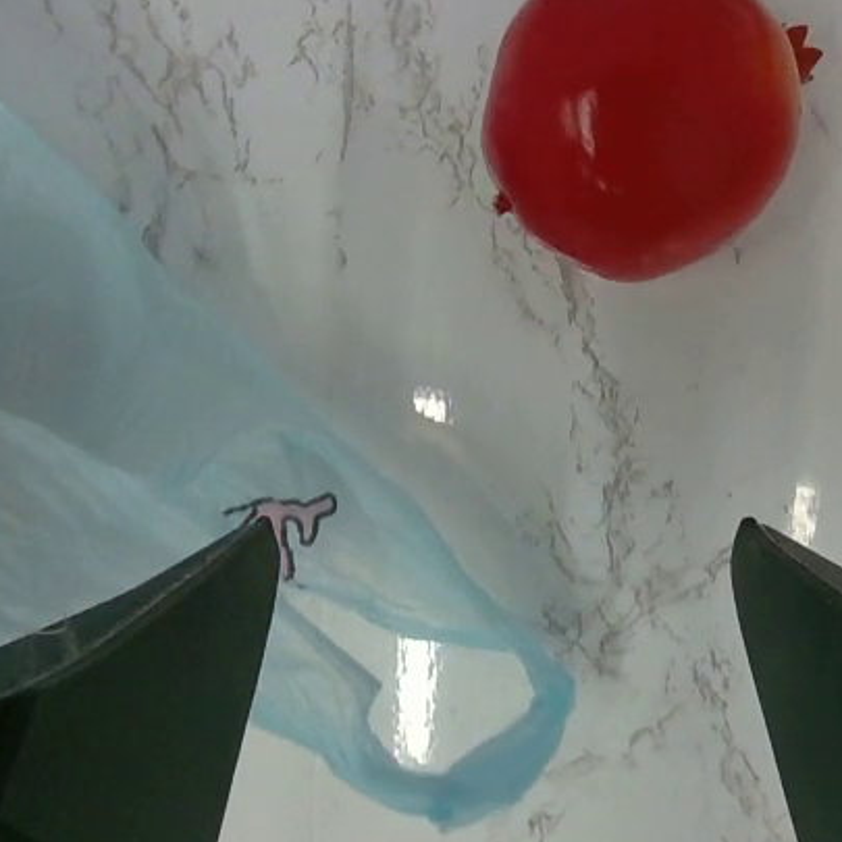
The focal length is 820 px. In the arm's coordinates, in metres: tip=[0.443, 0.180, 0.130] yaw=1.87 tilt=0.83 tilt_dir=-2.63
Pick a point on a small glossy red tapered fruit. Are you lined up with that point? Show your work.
Small glossy red tapered fruit: at (643, 113)
Where the gripper would land if it went straight down: (584, 478)
Error right in the picture ≈ 0.023 m
Error up in the picture ≈ 0.088 m
Picture right, in the arm's axes = (cos(yaw), sin(yaw)) = (cos(1.87), sin(1.87)) = (-0.295, 0.956)
Picture up, in the arm's axes = (-sin(yaw), cos(yaw)) = (-0.956, -0.295)
Move = error right × picture right + error up × picture up = 0.023 × (-0.295, 0.956) + 0.088 × (-0.956, -0.295) = (-0.091, -0.004) m
Goal = tip + move = (0.443, 0.180) + (-0.091, -0.004) = (0.352, 0.176) m
Length of the move = √((-0.091)² + (-0.004)²) = 0.091 m
Lined up (within 0.02 m)? 0.091 ≥ 0.02, so no
